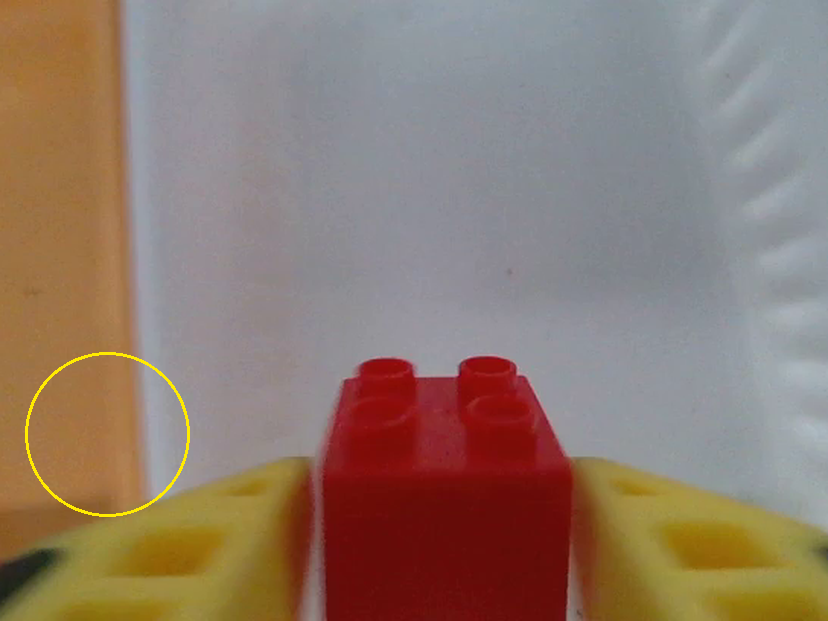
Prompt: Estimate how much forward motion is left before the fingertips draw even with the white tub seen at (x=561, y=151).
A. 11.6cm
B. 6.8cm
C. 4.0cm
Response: A

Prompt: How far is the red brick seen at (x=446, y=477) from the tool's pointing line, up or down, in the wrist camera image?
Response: up by 1.5cm

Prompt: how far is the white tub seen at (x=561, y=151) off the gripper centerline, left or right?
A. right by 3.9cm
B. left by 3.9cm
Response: A

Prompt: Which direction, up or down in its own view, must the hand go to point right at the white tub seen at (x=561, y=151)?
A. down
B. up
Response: B

